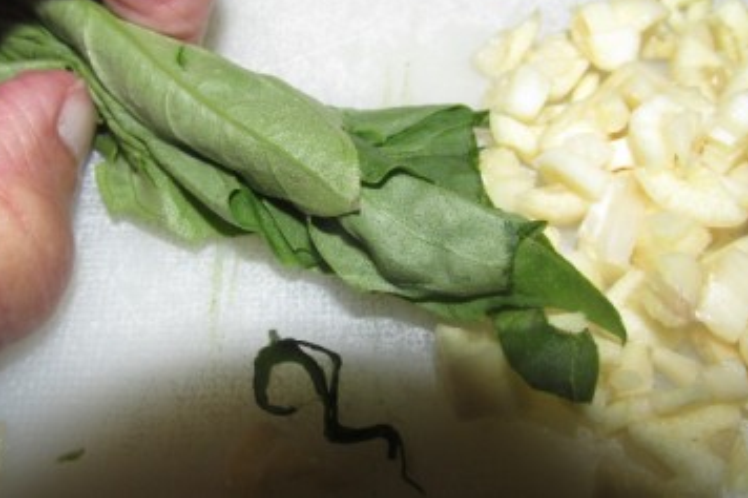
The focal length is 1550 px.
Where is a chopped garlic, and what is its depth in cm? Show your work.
Pixel: (730, 295)
Opposite edges: (719, 337), (742, 253)
Size in the image = √((742 - 719)² + (337 - 253)²) = 87 px
Physical size ≈ 1.1 cm
Distance from the camera = focal length · physical size / size in the image = 1550 · 1.1 / 87 = 19.6 cm
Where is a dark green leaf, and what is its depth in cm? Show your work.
Pixel: (549, 354)
Opposite edges: (494, 316), (595, 385)
Size in the image = √((595 - 494)² + (385 - 316)²) = 122 px
Physical size ≈ 1.4 cm
Distance from the camera = focal length · physical size / size in the image = 1550 · 1.4 / 122 = 17.8 cm
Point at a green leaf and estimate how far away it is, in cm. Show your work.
Pixel: (433, 238)
Opposite edges: (343, 217), (511, 265)
Size in the image = √((511 - 343)² + (265 - 217)²) = 175 px
Physical size ≈ 2.1 cm
Distance from the camera = focal length · physical size / size in the image = 1550 · 2.1 / 175 = 18.6 cm
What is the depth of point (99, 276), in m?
0.206
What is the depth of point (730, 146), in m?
0.196
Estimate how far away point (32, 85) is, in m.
0.194
